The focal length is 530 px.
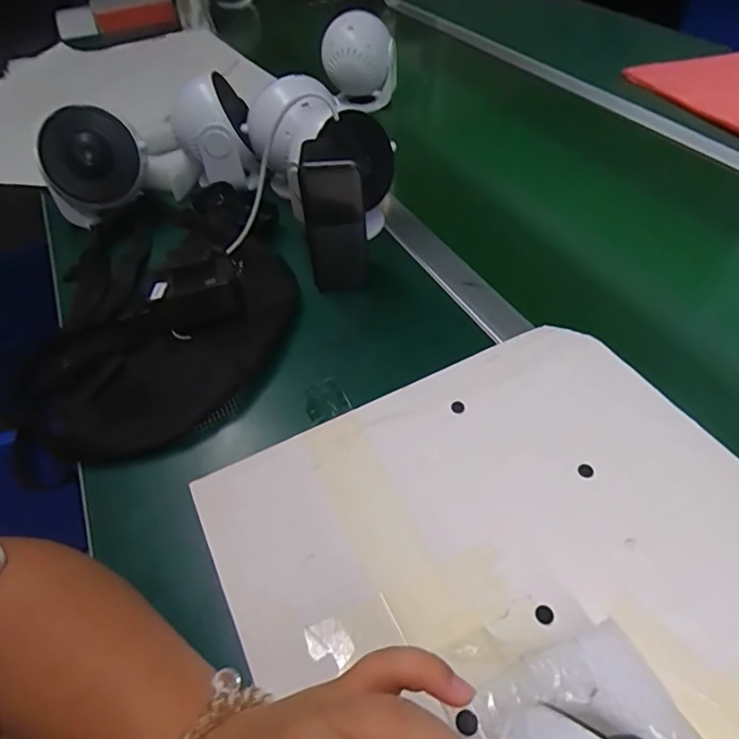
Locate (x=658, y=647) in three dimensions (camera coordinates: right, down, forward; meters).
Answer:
(0.160, 0.154, 0.291)

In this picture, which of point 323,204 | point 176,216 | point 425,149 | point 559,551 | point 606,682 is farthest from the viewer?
point 425,149

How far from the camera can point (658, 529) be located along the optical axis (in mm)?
337

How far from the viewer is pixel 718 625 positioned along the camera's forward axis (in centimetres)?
29.7

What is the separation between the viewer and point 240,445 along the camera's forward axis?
402mm

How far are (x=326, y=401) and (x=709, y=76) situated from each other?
0.890 metres

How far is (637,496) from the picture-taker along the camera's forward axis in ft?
1.161

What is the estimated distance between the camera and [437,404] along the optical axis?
416 mm

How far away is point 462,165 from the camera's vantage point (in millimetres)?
1707

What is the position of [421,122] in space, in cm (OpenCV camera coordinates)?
(14.7, -69.4, 147.6)

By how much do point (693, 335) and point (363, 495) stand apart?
4.249 ft

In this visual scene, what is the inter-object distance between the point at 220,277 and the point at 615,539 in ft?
1.242

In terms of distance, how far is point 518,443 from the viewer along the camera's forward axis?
1.285 feet

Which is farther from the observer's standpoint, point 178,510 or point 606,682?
point 178,510

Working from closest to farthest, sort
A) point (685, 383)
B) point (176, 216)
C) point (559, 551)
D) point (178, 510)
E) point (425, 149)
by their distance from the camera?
point (559, 551)
point (178, 510)
point (176, 216)
point (685, 383)
point (425, 149)

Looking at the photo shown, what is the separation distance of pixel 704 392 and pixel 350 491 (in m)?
1.307

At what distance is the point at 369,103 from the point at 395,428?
0.633 metres

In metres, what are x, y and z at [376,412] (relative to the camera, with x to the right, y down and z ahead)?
(0.005, 0.034, 0.415)

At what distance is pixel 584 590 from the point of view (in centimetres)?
31.5

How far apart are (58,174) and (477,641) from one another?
1.987 ft

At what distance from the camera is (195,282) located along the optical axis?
47.4 cm

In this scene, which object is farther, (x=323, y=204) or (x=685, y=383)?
(x=685, y=383)

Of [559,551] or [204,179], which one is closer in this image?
[559,551]
